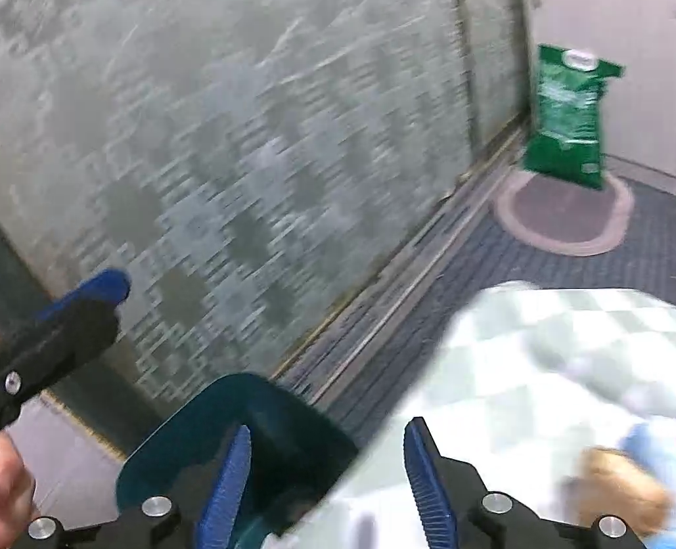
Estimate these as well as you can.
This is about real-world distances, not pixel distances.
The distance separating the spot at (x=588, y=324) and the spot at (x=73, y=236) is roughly 402 mm.
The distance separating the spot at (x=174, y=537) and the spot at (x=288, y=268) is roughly 496 mm.
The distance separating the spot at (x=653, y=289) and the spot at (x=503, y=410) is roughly 852 mm.
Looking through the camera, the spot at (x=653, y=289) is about 720 mm away.
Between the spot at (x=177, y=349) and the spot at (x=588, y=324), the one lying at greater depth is the spot at (x=177, y=349).
